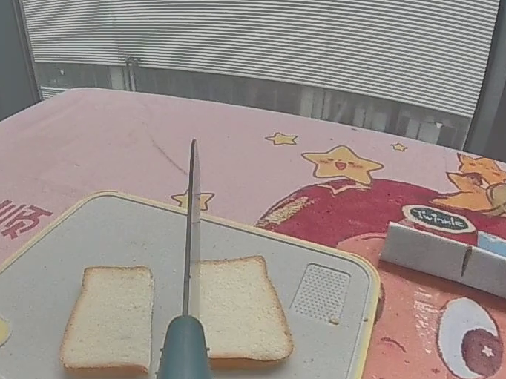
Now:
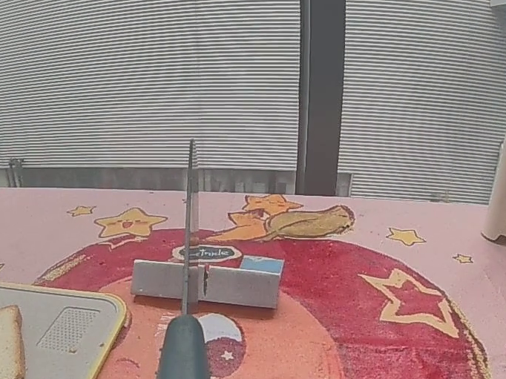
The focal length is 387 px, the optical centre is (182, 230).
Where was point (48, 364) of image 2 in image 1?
[310, 335]
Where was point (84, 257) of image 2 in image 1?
[307, 200]
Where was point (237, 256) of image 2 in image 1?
[472, 231]
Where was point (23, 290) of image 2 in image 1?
[248, 232]
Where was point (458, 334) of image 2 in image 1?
out of view
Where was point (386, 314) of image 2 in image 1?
out of view
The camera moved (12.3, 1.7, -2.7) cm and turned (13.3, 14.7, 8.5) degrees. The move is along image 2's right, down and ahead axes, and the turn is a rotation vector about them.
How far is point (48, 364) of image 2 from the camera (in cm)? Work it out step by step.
Match in image 1: (310, 335)
Lens distortion: too large to triangulate
Estimated depth ≈ 24.3 cm
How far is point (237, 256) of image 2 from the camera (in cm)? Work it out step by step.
Match in image 1: (472, 231)
Lens distortion: too large to triangulate
Estimated depth ≈ 36.8 cm
